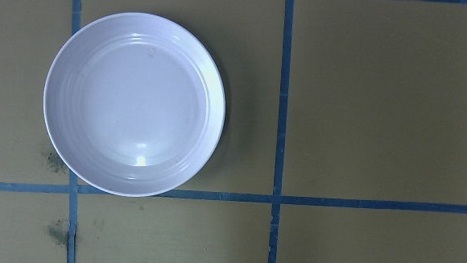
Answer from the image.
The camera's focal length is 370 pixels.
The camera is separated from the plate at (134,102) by 0.428 m.
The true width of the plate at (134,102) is 0.198 m.
